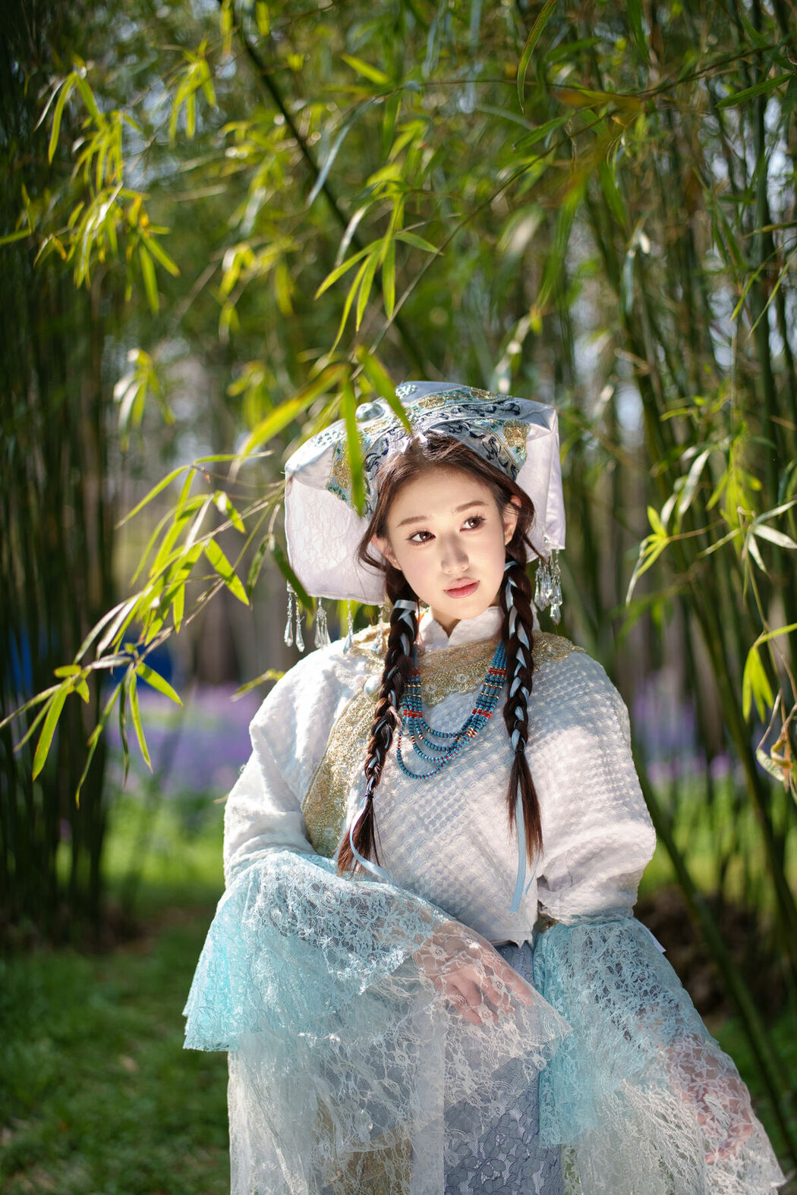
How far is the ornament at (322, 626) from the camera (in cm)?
195.0
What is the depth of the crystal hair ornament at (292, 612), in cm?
194.0
